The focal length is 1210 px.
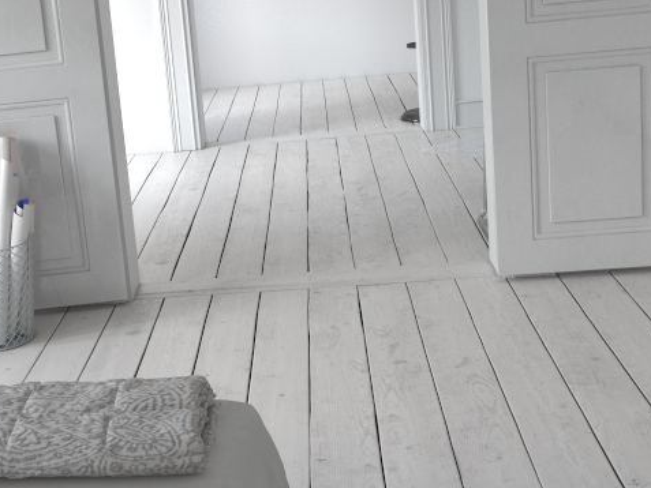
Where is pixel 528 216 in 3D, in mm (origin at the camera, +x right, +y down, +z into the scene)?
(687, -97, 4245)

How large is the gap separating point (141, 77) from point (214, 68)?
280 cm

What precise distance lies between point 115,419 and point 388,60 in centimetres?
841

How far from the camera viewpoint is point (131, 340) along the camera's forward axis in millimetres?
3952

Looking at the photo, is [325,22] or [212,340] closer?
[212,340]

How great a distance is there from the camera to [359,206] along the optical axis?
554cm

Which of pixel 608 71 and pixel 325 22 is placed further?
pixel 325 22

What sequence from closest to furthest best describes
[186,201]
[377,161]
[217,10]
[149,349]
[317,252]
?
[149,349], [317,252], [186,201], [377,161], [217,10]

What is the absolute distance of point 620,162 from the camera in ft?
13.8

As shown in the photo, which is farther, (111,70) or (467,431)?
(111,70)

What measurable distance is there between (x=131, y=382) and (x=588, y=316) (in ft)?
7.46

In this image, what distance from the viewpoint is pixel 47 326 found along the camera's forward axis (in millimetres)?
4149

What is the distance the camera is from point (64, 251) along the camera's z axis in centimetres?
423

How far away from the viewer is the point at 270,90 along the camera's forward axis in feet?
31.5

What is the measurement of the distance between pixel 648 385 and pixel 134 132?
4.52m

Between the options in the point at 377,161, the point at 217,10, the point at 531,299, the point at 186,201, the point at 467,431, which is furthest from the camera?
the point at 217,10

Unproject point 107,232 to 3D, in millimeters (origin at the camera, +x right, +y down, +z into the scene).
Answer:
(-773, -41, 4239)

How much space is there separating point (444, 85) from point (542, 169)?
308 cm

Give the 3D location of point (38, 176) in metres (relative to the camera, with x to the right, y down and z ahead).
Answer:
(-1.00, -0.24, 4.15)

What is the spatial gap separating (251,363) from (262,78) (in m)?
6.48

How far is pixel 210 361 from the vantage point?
3712 mm

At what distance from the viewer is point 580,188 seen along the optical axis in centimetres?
422

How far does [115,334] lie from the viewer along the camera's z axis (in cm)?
402
